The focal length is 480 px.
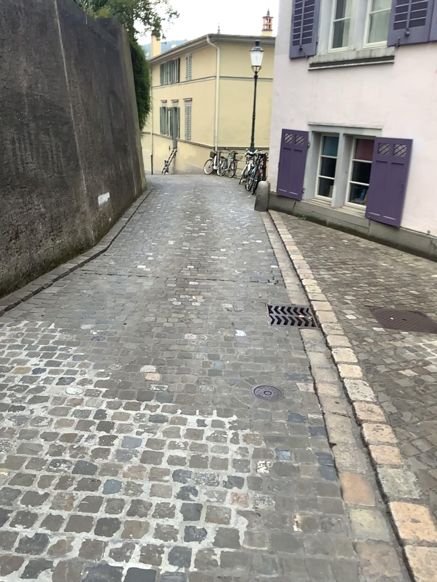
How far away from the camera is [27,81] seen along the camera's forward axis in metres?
4.27

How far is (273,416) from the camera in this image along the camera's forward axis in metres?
2.55

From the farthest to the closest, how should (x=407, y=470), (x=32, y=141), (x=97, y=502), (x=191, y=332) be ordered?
(x=32, y=141) > (x=191, y=332) > (x=407, y=470) > (x=97, y=502)

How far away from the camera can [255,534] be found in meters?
1.79

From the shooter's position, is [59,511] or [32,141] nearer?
[59,511]

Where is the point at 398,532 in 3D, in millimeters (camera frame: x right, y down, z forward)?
(681, 934, 1818)

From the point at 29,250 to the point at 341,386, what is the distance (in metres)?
3.01

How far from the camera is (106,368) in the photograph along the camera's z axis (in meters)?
2.95

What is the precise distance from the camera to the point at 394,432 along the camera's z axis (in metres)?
2.41

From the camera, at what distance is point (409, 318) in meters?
4.10

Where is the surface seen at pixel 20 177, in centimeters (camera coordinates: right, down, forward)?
(-172, -94, 422)

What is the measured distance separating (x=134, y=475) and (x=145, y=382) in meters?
0.81

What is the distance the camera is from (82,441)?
2256 mm

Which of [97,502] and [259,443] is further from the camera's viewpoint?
[259,443]

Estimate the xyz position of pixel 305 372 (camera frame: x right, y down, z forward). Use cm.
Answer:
(55, 55, 303)

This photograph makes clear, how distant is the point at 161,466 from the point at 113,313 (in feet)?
6.17

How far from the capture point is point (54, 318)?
3.67m

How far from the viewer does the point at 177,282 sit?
4676mm

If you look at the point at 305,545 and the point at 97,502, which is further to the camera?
the point at 97,502

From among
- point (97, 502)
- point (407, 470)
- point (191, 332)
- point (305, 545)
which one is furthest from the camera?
point (191, 332)

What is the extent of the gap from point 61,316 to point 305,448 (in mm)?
2223

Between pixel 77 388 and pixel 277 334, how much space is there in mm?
1538

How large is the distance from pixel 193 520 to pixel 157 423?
666 millimetres
